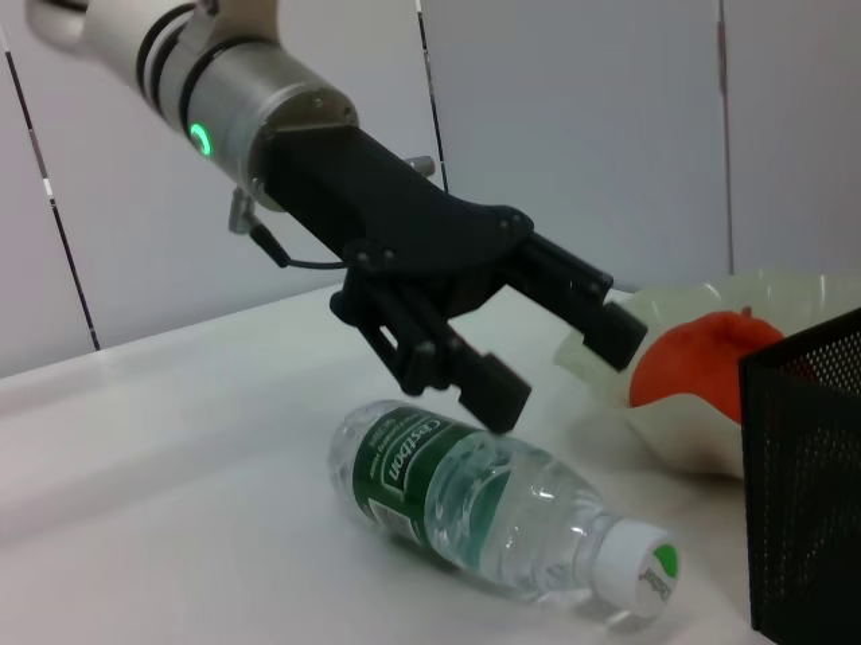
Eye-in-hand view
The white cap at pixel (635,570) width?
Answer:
3.1cm
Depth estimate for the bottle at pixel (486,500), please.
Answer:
32.7cm
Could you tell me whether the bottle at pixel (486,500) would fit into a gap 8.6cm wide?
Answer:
yes
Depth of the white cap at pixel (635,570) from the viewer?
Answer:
28.7cm
